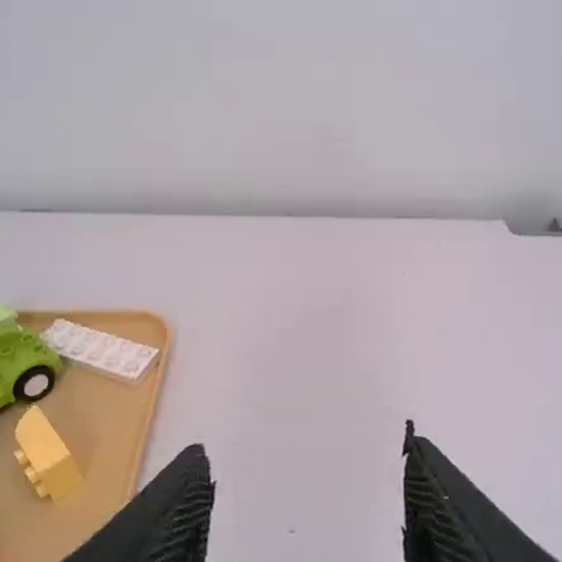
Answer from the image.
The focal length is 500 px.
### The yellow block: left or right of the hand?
left

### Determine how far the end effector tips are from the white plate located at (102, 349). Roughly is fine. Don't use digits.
thirty-two centimetres

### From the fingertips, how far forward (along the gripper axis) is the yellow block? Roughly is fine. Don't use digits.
fourteen centimetres

